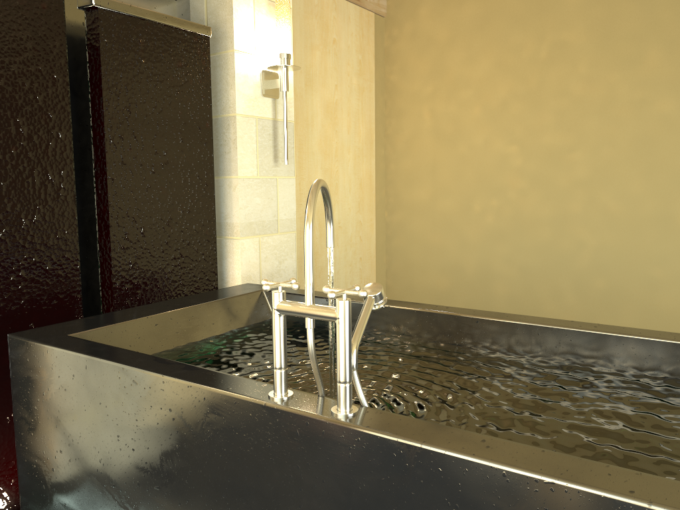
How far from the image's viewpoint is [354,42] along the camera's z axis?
4354 mm

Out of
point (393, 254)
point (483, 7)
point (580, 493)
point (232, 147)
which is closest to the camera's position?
point (580, 493)

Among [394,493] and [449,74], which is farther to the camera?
[449,74]

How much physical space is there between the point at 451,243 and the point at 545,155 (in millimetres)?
958

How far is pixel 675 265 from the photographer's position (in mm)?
3733

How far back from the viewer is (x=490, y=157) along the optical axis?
171 inches

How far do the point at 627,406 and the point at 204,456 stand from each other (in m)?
1.04

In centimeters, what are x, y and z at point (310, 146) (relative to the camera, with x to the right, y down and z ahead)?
(-20, -67, 397)

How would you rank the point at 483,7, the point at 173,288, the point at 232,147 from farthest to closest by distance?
the point at 483,7
the point at 232,147
the point at 173,288

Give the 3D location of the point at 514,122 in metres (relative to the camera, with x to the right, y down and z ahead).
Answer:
(1.25, -0.88, 4.22)

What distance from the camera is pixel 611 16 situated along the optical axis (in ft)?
12.5

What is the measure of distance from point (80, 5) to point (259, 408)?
6.16 ft

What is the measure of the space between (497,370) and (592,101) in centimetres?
281

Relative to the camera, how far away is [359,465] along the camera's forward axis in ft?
3.60

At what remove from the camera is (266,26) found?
308 cm

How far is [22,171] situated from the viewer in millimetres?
2089

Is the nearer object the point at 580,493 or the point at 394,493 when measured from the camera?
the point at 580,493

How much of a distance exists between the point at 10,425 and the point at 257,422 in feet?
4.42

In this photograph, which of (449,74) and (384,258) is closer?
(449,74)

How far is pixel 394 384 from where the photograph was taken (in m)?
1.66

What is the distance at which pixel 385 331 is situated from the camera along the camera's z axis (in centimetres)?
218

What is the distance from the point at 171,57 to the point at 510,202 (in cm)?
265

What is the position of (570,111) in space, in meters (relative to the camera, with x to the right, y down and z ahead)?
(1.56, -0.91, 4.00)
